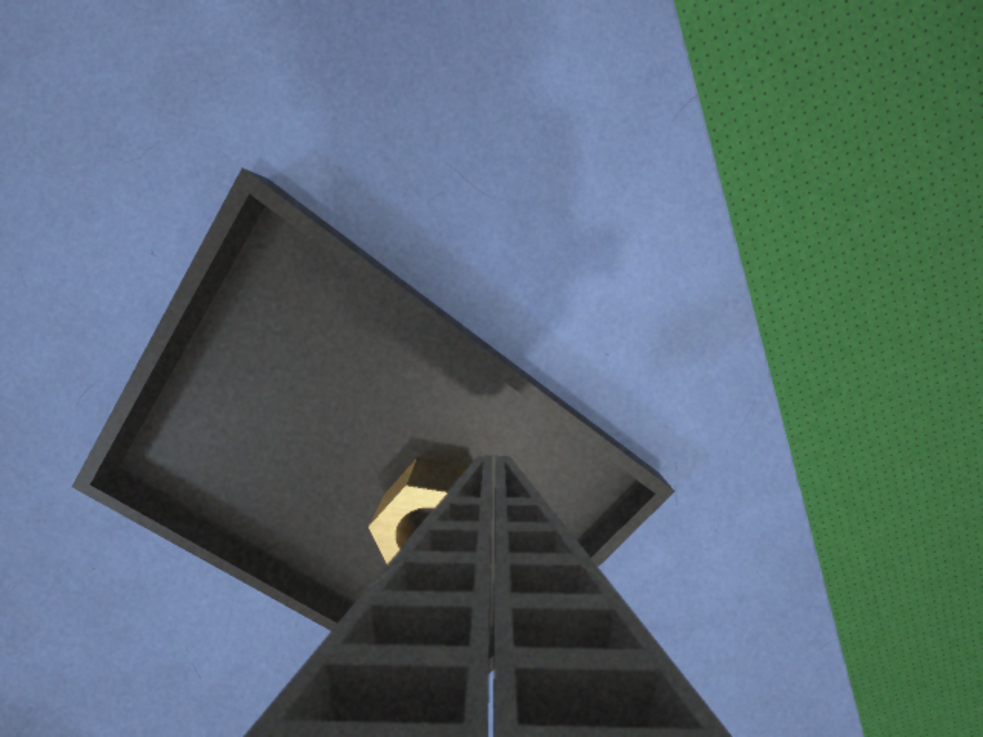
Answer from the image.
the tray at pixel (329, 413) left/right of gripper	left
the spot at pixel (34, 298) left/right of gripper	left
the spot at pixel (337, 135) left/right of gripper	left
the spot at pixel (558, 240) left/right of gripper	right
